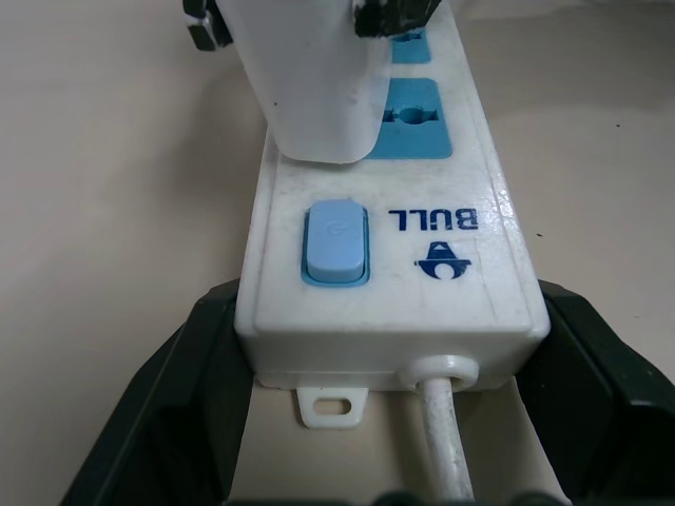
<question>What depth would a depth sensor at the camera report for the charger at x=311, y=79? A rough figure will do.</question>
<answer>Its depth is about 0.07 metres.</answer>
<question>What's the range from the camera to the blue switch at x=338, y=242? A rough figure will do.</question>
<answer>0.08 metres from the camera.</answer>
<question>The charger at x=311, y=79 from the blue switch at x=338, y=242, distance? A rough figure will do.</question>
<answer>Best guess: 0.03 metres.</answer>
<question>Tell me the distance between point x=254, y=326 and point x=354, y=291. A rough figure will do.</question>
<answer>~0.02 metres</answer>
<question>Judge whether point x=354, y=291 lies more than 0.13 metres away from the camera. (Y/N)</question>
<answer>N.</answer>
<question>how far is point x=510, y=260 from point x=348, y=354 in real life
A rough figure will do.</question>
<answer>It comes to 0.04 metres.</answer>
